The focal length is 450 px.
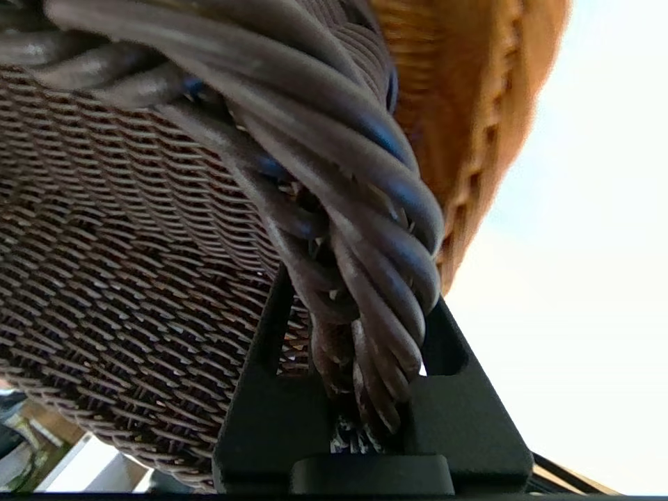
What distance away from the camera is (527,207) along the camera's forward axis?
0.954 feet

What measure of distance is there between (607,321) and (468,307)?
0.089m

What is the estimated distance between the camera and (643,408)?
346 millimetres

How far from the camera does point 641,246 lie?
0.920ft

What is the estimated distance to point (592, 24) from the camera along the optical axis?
0.229 meters

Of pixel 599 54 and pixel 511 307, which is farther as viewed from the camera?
pixel 511 307

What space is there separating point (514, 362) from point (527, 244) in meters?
0.111

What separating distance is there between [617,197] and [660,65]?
72 millimetres

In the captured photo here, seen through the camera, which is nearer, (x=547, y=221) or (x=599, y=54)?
(x=599, y=54)

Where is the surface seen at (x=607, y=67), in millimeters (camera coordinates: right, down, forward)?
(138, -92, 236)

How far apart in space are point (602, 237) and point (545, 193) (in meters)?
0.045

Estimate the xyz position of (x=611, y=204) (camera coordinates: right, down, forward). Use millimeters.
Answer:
(161, -27, 272)

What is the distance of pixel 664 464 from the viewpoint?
36.7cm

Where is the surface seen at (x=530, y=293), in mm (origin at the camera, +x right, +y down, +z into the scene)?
(137, 31, 325)

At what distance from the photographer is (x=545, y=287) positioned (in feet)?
1.044

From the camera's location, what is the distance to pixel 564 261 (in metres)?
0.302

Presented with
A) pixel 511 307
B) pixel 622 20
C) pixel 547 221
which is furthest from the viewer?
pixel 511 307

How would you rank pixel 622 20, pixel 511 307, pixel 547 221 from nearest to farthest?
pixel 622 20
pixel 547 221
pixel 511 307

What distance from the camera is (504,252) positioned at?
314 millimetres

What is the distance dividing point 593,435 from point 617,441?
0.052ft

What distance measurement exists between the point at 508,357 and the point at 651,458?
13.7 cm

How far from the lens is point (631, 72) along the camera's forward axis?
23.4cm
